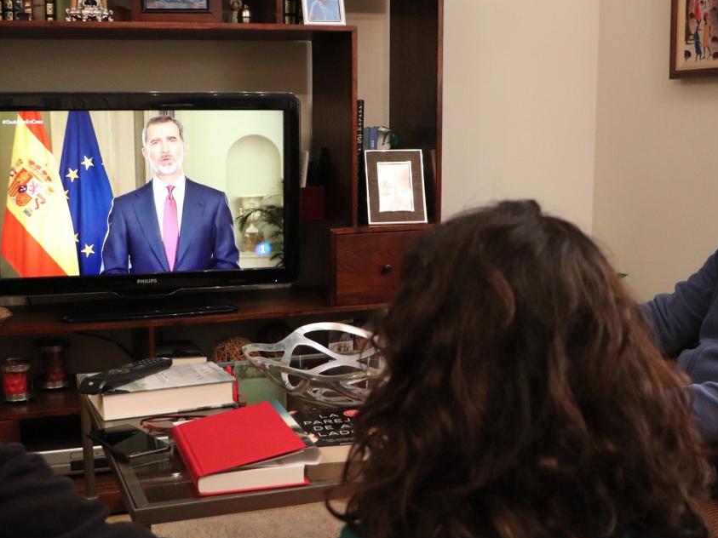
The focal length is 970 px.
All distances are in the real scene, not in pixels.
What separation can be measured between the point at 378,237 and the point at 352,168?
0.23 m

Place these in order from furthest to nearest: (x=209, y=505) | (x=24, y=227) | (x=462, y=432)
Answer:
(x=24, y=227), (x=209, y=505), (x=462, y=432)

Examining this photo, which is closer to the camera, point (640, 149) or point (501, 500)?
point (501, 500)

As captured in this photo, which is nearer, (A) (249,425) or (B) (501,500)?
(B) (501,500)

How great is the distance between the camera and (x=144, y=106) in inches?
116

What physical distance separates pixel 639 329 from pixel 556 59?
3.03 metres

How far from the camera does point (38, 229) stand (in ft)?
9.57

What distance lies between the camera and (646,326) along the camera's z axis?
0.89m

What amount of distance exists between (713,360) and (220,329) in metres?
1.78

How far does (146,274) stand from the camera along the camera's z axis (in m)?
3.04

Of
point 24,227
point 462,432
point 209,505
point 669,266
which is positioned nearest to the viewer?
point 462,432

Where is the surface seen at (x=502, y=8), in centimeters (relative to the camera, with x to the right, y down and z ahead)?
(53, -96, 363)

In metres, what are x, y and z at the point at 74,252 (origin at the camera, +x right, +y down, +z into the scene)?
(-0.87, -0.05, 2.96)

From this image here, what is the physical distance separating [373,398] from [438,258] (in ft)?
0.48

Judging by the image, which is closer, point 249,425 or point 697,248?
point 249,425

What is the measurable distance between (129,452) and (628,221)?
2.44 metres

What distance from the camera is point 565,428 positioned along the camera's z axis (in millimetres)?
796

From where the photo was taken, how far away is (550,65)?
12.2 ft

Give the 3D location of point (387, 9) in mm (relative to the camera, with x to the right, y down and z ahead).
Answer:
(99, -922, 3490)

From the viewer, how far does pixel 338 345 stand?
238 centimetres

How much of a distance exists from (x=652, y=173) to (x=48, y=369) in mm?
2190

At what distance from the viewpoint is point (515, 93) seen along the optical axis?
3.70 meters

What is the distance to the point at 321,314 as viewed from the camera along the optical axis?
3.20 m
